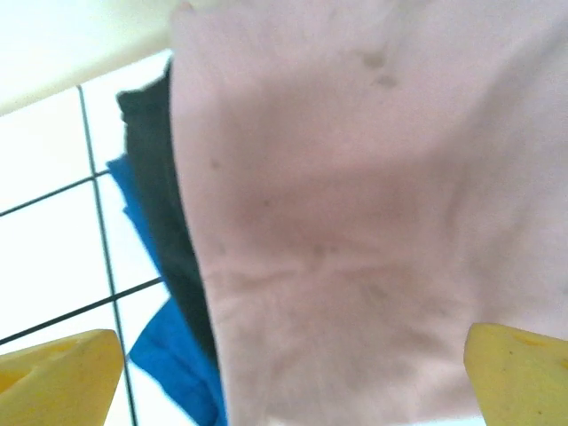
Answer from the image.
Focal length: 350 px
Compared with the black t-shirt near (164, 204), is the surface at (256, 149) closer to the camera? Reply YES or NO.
YES
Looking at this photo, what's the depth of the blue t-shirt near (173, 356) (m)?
approx. 0.216 m
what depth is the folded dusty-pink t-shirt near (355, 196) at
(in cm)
approx. 17.0 cm
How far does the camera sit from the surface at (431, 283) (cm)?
approx. 15.5 cm
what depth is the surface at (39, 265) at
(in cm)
approx. 25.6 cm
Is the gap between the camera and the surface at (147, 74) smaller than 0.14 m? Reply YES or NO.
NO
